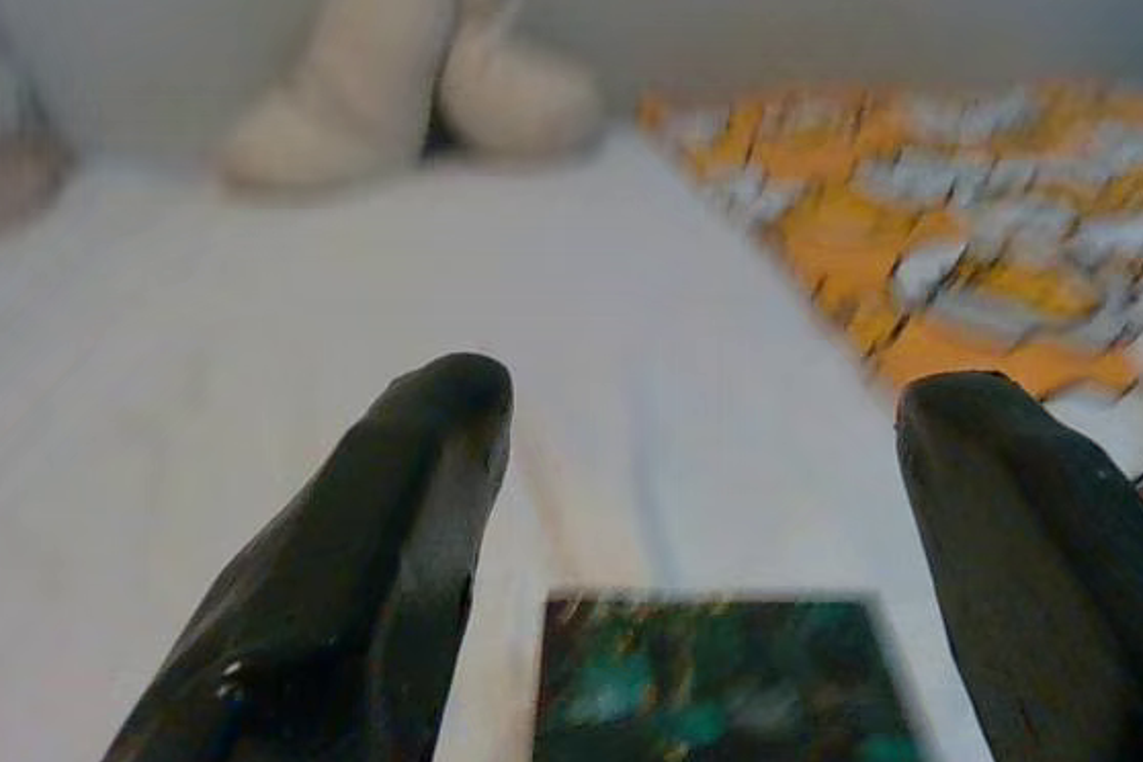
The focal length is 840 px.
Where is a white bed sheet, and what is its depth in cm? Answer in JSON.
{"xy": [183, 347], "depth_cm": 63.1}
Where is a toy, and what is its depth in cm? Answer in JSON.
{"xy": [414, 25], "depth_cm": 96.0}
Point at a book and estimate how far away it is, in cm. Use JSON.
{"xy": [701, 697], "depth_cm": 31.7}
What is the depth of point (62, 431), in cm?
53.5
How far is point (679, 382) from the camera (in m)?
0.56
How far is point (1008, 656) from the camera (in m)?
0.08
